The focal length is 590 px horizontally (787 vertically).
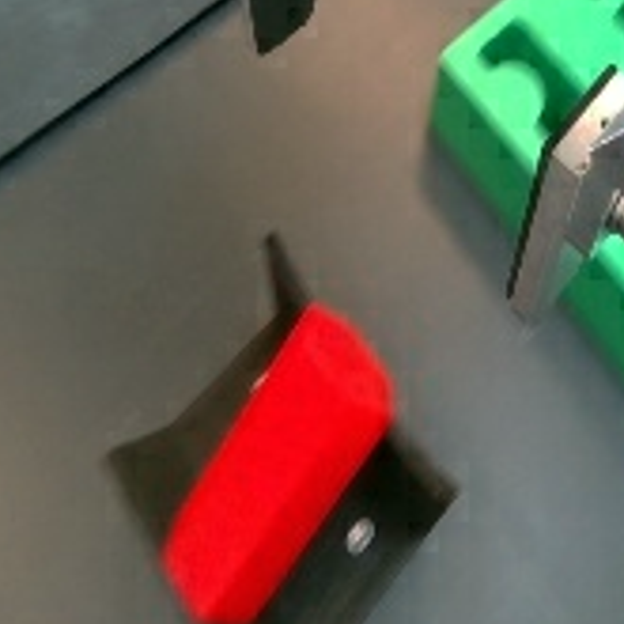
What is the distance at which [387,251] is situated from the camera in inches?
13.89

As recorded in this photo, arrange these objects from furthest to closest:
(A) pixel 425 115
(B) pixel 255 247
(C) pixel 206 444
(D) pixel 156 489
(A) pixel 425 115 > (B) pixel 255 247 > (C) pixel 206 444 > (D) pixel 156 489

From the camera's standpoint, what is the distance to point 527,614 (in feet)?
0.96

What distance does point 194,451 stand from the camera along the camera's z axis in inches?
12.38

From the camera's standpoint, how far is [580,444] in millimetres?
315

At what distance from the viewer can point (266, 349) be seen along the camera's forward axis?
32.9 centimetres

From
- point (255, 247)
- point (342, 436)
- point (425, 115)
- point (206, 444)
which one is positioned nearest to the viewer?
point (342, 436)

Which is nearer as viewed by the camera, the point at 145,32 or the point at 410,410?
the point at 410,410

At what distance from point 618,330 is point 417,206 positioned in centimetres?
12.8

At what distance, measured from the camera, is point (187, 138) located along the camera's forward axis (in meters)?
0.38

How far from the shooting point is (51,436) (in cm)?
32.6

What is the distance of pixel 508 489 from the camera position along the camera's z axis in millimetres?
310

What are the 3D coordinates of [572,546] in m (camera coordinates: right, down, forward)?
(0.135, 0.091, 0.300)

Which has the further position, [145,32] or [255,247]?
[145,32]

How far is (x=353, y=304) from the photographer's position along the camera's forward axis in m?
0.34

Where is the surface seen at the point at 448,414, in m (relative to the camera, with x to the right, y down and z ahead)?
(0.075, 0.042, 0.323)

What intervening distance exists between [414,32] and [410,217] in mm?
113

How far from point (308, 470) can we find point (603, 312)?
18.6cm

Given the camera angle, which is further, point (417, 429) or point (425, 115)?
point (425, 115)

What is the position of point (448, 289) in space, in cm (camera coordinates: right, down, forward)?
(8.1, -1.0, 34.5)

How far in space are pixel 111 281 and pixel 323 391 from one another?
0.579 ft

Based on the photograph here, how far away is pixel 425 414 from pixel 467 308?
0.06 m

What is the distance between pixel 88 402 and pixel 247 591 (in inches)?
5.07
